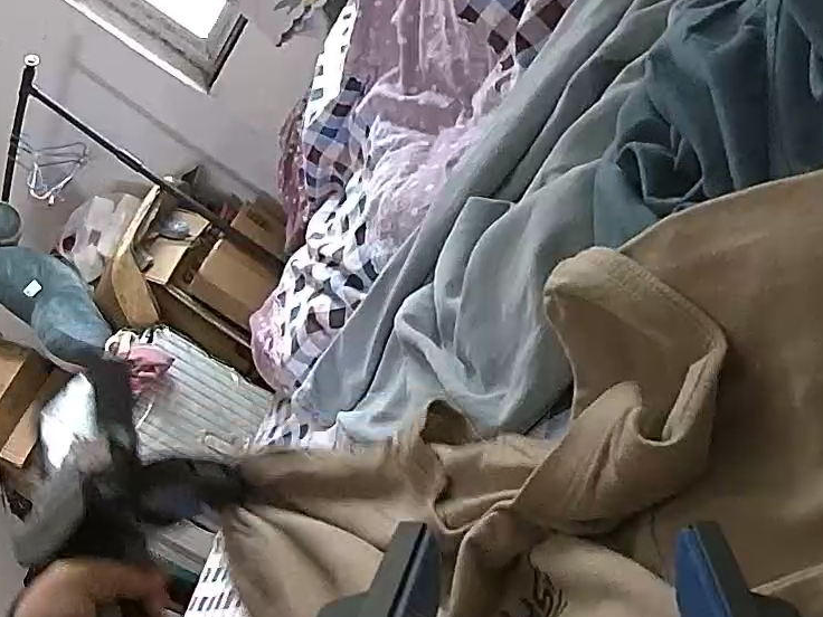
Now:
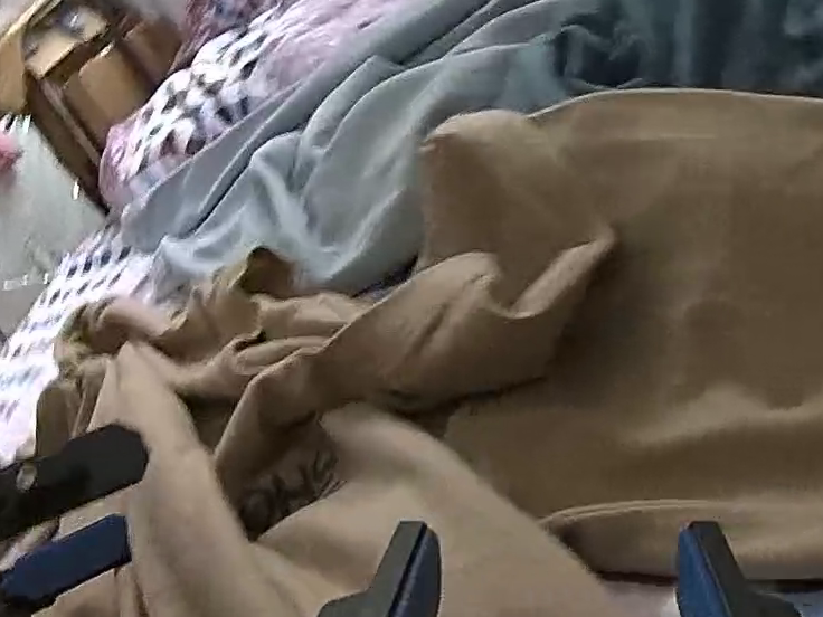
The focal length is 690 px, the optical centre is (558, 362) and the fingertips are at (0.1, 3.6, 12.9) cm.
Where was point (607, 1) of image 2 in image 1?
[653, 106]
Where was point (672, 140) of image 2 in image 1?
[748, 243]
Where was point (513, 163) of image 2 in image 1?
[623, 297]
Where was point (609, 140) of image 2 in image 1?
[696, 257]
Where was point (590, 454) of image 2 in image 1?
[760, 534]
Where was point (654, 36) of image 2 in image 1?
[701, 138]
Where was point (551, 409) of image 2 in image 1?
[718, 501]
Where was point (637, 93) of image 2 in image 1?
[705, 205]
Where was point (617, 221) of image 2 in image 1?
[725, 326]
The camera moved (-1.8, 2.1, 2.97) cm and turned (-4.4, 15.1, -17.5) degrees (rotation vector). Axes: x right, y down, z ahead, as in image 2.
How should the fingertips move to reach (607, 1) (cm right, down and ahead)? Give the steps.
Match in image 1: (653, 106)
Lens distortion: too large to triangulate
Estimated depth ≈ 25.7 cm
Right of the camera ≈ 2.0 cm
Down from the camera ≈ -14.9 cm
Offset = (right, down, depth) − fingertips = (2.0, -14.9, 25.7) − (0.1, 3.6, 12.9) = (1.9, -18.5, 12.8) cm
Would the fingertips close on that exact spot? no
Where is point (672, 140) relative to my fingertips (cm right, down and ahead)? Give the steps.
Match in image 1: (748, 243)
Lens distortion: too large to triangulate
Estimated depth ≈ 19.3 cm
Right of the camera ≈ 3.4 cm
Down from the camera ≈ -6.5 cm
Offset = (right, down, depth) − fingertips = (3.4, -6.5, 19.3) − (0.1, 3.6, 12.9) = (3.3, -10.1, 6.4) cm
Would the fingertips close on that exact spot? no
